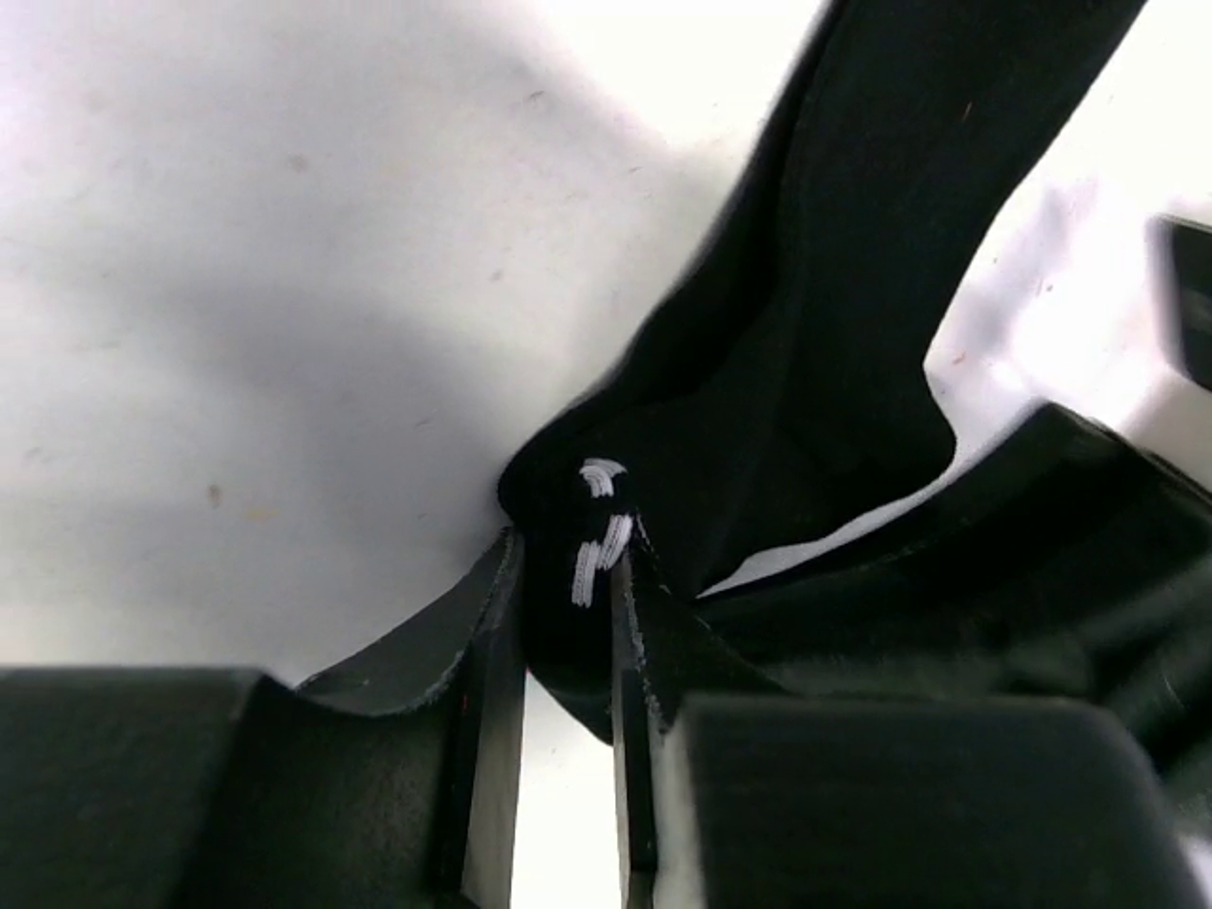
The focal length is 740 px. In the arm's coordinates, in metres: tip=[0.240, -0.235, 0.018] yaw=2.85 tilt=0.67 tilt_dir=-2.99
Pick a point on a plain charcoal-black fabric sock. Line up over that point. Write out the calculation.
Plain charcoal-black fabric sock: pixel (767, 411)
Where the gripper would land: (573, 547)
Offset right in the picture ~ 0.052 m
Offset up in the picture ~ 0.015 m
Picture right, in the arm's axes = (cos(yaw), sin(yaw)) = (cos(2.85), sin(2.85)) = (-0.958, 0.287)
Picture up, in the arm's axes = (-sin(yaw), cos(yaw)) = (-0.287, -0.958)
Move = offset right * picture right + offset up * picture up = 0.052 * (-0.958, 0.287) + 0.015 * (-0.287, -0.958) = (-0.054, 0.001) m
Target = tip + move = (0.240, -0.235) + (-0.054, 0.001) = (0.186, -0.234) m
Distance to move = sqrt((-0.054)**2 + 0.001**2) = 0.054 m
Lined up before moving (within 0.02 m)? 0.054 >= 0.02, so no
